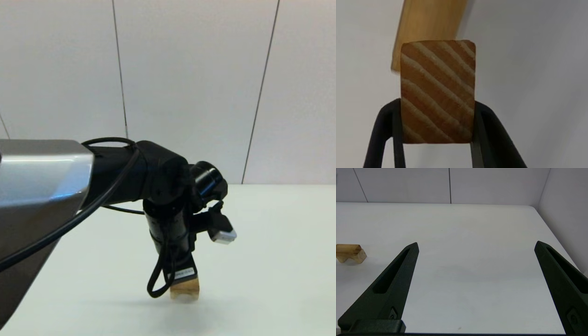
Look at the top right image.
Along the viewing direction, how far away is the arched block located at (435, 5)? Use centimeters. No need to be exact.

16

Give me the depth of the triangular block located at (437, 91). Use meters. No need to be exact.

0.11

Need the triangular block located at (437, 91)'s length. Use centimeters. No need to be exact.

3

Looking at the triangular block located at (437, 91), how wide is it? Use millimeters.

24

